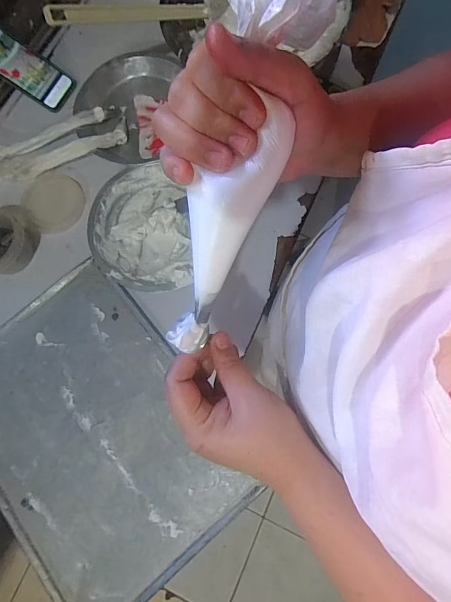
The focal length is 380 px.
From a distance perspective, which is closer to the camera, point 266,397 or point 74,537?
point 266,397

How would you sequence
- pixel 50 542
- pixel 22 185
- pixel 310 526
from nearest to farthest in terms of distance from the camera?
pixel 310 526, pixel 50 542, pixel 22 185

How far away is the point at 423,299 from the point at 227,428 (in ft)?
0.544

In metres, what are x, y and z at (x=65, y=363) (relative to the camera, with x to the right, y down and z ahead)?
(-0.260, 0.099, 0.636)

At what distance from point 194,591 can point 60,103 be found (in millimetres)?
1431

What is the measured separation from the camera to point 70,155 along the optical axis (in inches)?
26.55

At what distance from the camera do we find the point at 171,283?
60.7 cm

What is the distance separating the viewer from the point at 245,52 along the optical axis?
0.584 feet

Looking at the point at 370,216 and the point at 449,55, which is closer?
the point at 370,216

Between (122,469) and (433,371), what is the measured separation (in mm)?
560

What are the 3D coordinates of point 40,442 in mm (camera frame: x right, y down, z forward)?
(-286, 215, 616)

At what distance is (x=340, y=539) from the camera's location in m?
0.281

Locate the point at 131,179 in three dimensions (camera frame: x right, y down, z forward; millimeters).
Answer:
(-167, -219, 663)

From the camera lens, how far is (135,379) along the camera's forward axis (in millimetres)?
619

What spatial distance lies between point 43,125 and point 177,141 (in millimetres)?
647

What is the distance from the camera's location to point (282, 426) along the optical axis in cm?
29.3

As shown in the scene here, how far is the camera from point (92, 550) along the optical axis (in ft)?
1.920

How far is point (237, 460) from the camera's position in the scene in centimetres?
28.9

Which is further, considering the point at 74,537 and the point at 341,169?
the point at 74,537

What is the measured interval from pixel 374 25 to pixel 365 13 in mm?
30

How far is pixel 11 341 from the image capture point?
64.6cm

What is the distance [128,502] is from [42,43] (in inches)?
34.25

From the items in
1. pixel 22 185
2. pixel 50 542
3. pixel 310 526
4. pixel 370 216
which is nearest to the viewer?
pixel 370 216
